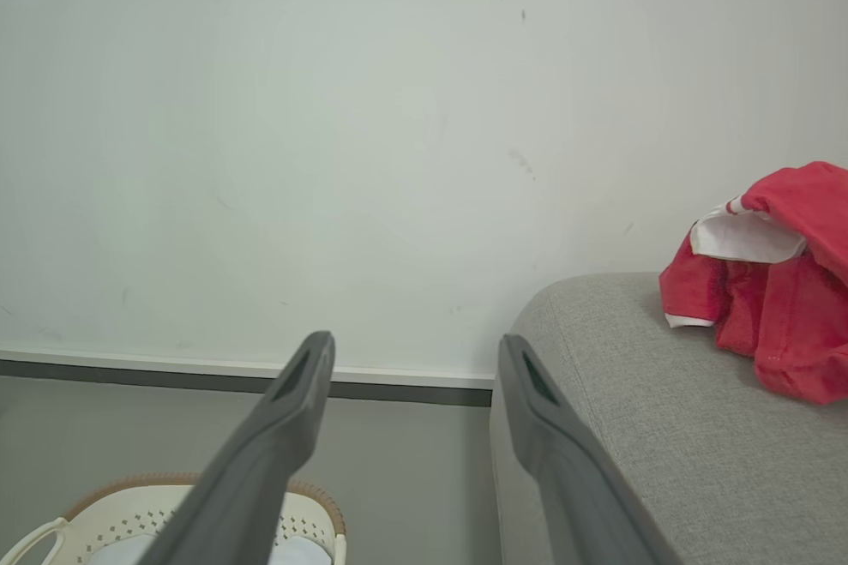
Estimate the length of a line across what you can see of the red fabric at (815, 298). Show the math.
True span ≈ 15.7 cm
Endpoints: (815, 162), (815, 402)
Span in pixels = 402 - 162 = 240 px
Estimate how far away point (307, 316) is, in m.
0.705
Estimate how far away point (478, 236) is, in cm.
60.8
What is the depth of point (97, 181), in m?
0.602
